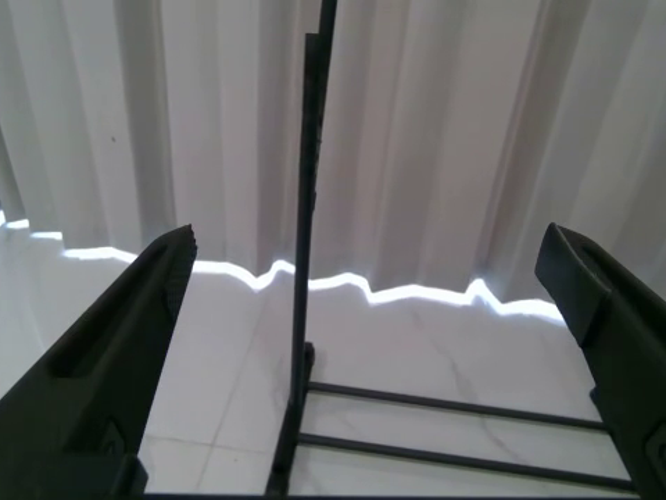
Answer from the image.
**I'd like the distance from the camera to the surface at (x=67, y=153). (in m)**
1.289 metres

**Checking: how far is the surface at (x=387, y=382) from my camera right now? (in m)**
1.069 metres

**From where the camera is, is the surface at (x=530, y=353) the more distant one compared to the surface at (x=272, y=268)? Answer yes or no.**
No

